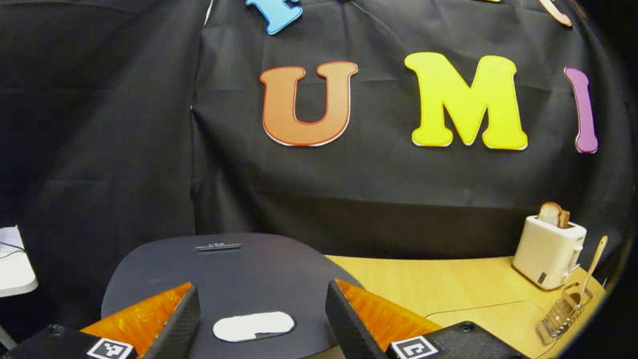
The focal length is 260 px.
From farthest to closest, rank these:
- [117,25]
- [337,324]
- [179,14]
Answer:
1. [179,14]
2. [117,25]
3. [337,324]

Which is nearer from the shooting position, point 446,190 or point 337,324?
point 337,324

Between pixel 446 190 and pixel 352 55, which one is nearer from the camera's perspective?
pixel 446 190

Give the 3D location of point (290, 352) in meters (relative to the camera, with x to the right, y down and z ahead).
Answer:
(-0.010, 0.111, 0.114)

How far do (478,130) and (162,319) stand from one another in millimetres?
704

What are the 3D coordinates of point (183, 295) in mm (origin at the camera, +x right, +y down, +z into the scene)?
(-73, 76, 116)

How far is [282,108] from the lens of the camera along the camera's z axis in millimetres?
740

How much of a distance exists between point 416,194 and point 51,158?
3.521 feet

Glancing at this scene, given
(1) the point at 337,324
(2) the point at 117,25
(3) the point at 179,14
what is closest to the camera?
(1) the point at 337,324

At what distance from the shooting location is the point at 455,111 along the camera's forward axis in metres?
0.57

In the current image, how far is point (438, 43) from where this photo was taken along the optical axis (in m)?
0.56

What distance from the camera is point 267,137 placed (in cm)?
74.6

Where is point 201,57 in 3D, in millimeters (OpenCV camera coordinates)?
(-438, -556, 823)

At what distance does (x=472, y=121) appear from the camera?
553 millimetres

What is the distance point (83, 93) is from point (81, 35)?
0.803ft

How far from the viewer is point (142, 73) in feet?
2.16

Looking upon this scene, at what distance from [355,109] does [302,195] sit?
307 mm

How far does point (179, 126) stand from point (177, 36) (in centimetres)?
43.5

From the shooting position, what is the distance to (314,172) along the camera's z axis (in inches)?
27.58

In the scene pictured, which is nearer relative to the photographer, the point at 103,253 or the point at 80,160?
the point at 80,160

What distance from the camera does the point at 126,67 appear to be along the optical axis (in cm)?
60.4

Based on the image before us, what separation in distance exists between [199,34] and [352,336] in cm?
117.7

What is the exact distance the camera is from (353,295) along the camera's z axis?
0.13 m
